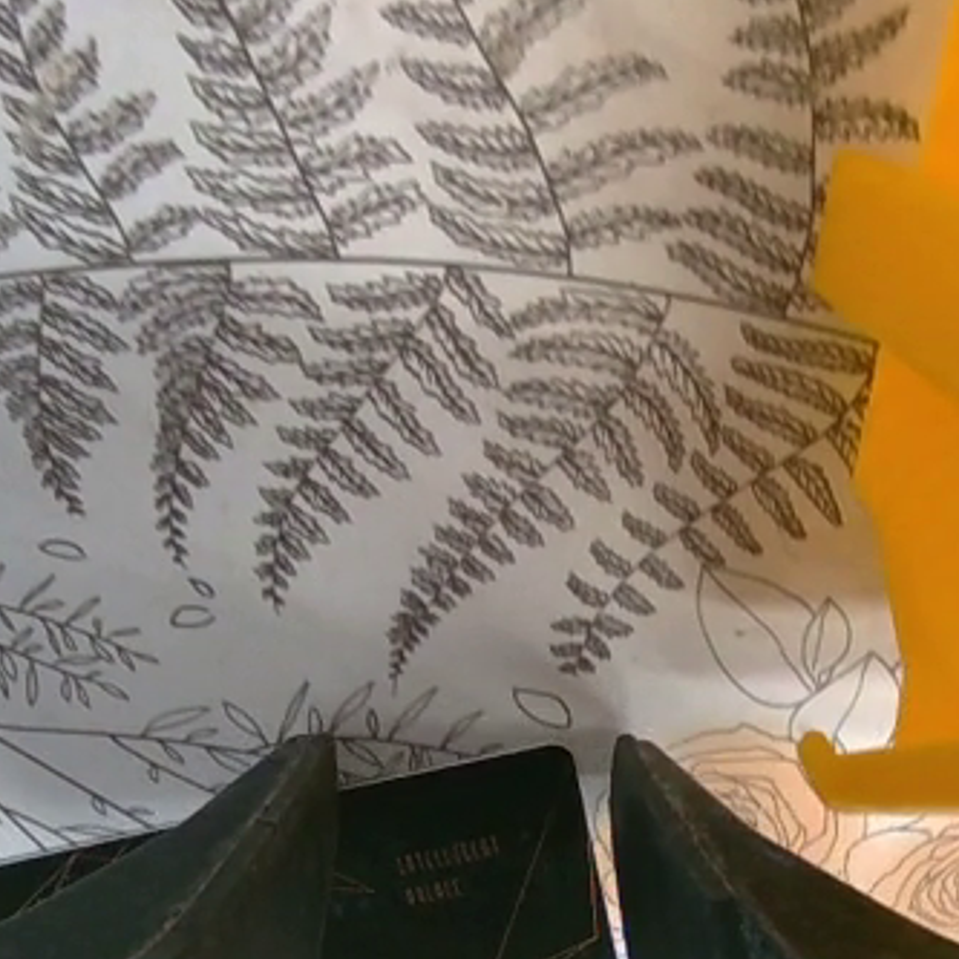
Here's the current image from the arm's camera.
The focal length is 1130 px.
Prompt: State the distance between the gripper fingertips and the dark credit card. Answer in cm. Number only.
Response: 2.7

